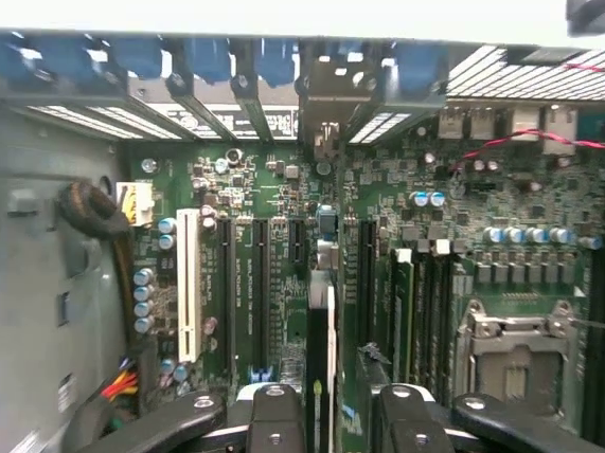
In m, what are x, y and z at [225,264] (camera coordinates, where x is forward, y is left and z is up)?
(0.241, 0.044, -0.022)

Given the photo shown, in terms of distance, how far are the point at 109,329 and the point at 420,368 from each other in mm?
180

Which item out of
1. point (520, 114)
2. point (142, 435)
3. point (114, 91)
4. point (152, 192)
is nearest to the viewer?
point (142, 435)

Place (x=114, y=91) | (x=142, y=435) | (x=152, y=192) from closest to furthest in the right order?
(x=142, y=435) < (x=114, y=91) < (x=152, y=192)

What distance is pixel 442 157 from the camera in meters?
0.242

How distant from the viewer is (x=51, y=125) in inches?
6.85

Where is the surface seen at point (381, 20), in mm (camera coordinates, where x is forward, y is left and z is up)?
(91, -18, 45)

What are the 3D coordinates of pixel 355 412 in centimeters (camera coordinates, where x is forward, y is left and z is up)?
(25.0, -3.2, -11.3)

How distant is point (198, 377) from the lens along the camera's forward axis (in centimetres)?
24.9

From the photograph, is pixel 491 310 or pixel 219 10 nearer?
pixel 219 10

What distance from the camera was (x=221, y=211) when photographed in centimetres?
24.3

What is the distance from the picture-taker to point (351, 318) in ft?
0.807

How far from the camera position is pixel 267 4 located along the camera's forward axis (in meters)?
0.090

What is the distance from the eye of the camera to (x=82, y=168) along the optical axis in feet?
0.658

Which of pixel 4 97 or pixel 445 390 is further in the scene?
pixel 445 390

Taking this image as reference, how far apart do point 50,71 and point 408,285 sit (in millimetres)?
178

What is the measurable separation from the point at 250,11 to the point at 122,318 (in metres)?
0.207

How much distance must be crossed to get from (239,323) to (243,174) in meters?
0.088

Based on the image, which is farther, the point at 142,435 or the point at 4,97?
the point at 4,97

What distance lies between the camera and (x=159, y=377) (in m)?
0.242

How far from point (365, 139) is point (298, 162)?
1.75 inches

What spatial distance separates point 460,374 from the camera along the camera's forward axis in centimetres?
24.9

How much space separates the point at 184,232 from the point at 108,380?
3.32 inches
